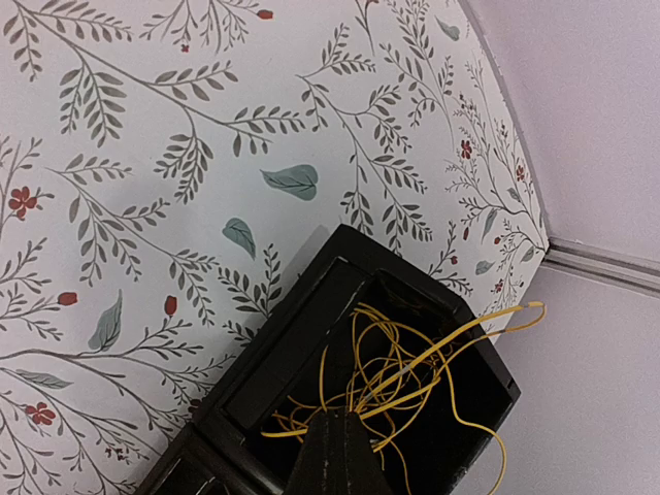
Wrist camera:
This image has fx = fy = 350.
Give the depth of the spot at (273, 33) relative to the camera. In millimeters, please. 152 mm
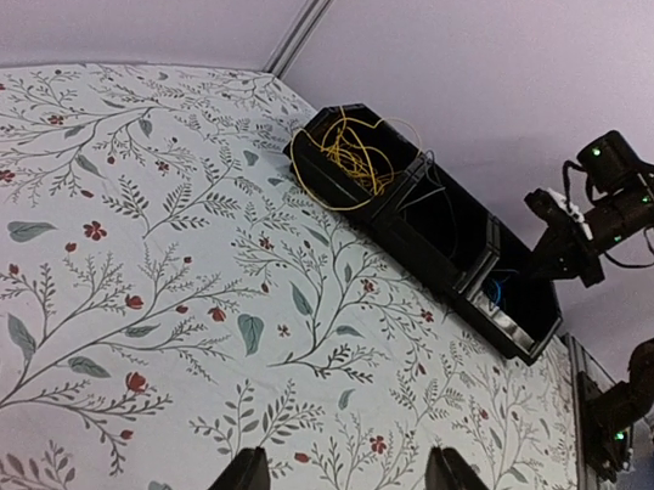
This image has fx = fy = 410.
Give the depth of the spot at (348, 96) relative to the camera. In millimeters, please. 709 mm
